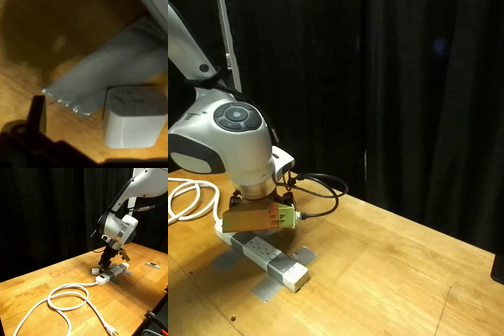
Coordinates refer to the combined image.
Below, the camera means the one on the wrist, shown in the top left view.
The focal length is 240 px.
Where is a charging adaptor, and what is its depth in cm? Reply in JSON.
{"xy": [135, 128], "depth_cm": 17.5}
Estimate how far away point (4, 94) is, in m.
0.188
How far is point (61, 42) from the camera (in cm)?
15.4
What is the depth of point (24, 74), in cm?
17.4
